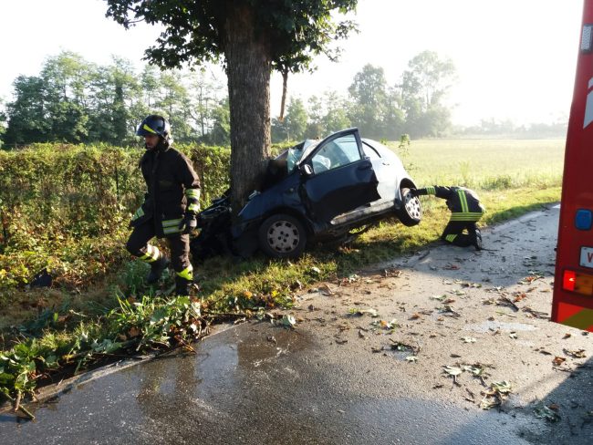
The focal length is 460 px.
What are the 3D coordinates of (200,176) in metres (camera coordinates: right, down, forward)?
(-1.98, -0.95, 9.47)

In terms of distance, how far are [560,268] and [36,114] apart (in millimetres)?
47979

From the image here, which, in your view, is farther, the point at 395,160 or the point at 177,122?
the point at 177,122

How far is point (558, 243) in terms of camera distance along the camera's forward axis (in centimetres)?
300

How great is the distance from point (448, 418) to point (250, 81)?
565cm

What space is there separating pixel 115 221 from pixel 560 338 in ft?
23.6

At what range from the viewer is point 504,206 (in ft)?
36.2

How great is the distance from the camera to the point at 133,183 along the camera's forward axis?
28.8 ft

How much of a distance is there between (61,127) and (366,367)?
4691 cm

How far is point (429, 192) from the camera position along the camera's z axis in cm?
783

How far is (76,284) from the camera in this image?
617 cm

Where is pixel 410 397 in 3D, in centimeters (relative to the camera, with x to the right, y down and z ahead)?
(82, 126, 332)

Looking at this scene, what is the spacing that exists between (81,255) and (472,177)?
13956mm

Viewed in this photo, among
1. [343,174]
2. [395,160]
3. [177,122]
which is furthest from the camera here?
[177,122]

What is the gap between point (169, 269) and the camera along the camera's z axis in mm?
6227

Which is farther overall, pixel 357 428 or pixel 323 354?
pixel 323 354

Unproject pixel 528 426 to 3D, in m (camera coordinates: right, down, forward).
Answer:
(1.46, 1.28, 2.88)

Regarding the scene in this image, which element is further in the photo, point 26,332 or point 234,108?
point 234,108

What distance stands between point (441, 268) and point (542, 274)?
1294 mm

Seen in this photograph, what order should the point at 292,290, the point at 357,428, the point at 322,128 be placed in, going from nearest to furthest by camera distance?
the point at 357,428
the point at 292,290
the point at 322,128

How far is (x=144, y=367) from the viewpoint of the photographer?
3898mm

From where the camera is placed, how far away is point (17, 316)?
16.7 ft

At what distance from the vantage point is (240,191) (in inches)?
288
